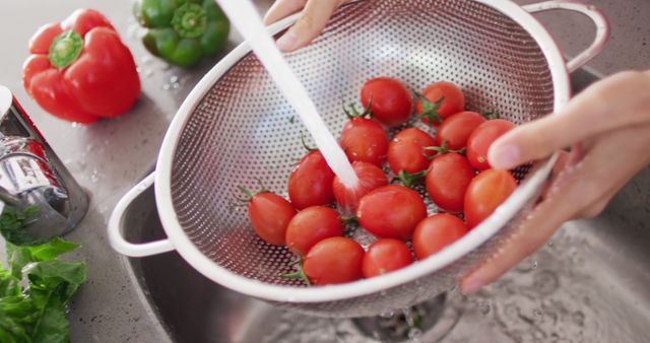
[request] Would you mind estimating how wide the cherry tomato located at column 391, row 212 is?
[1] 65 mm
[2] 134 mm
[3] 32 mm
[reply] [3] 32 mm
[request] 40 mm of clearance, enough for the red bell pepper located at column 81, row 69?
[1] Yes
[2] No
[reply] [2] No
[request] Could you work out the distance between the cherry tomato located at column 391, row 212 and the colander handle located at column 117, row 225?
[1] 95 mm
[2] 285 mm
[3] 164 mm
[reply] [3] 164 mm
